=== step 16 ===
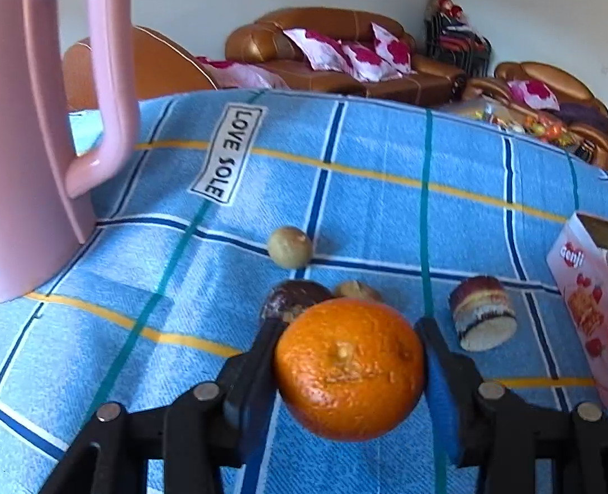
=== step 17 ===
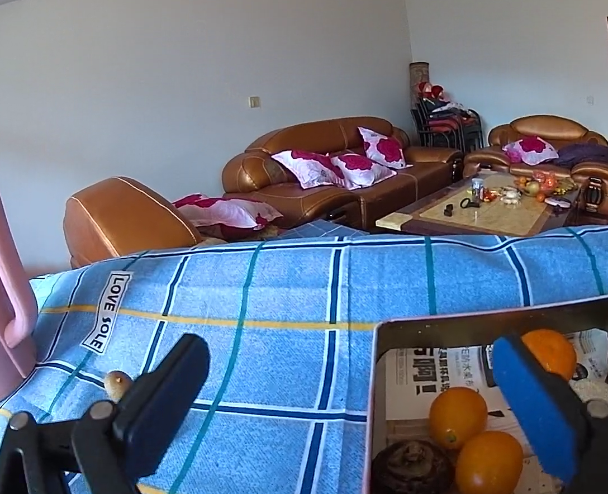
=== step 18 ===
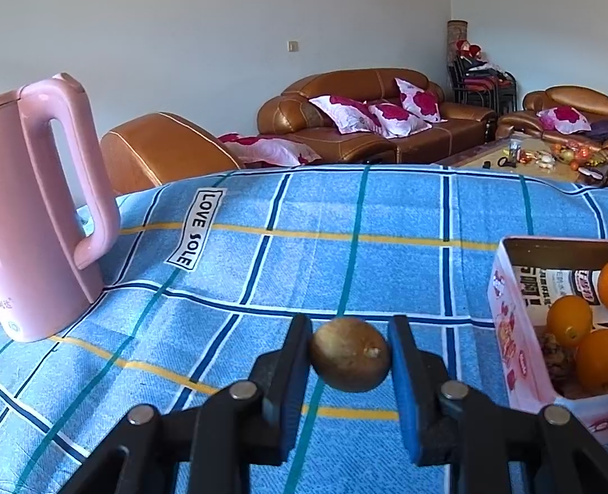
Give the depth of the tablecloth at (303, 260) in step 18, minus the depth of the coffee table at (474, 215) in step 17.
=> -110.9 cm
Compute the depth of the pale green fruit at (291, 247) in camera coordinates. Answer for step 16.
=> 19.8 cm
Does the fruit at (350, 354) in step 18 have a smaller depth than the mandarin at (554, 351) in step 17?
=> yes
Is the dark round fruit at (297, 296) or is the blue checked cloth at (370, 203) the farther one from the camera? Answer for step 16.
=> the blue checked cloth
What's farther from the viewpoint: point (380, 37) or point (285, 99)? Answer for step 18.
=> point (380, 37)
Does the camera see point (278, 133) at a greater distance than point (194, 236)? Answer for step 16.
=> yes
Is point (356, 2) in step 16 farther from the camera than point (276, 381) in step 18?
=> yes
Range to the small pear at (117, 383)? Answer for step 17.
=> 22.7 cm
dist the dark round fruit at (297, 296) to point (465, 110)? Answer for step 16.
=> 189.5 cm
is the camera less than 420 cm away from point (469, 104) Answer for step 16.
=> yes
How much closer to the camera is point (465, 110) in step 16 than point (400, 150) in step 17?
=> 137.2 cm
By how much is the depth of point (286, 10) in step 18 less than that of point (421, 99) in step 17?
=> 133.8 cm
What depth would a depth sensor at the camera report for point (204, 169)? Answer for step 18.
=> 98.2 cm
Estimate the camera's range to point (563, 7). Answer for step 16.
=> 227.1 cm
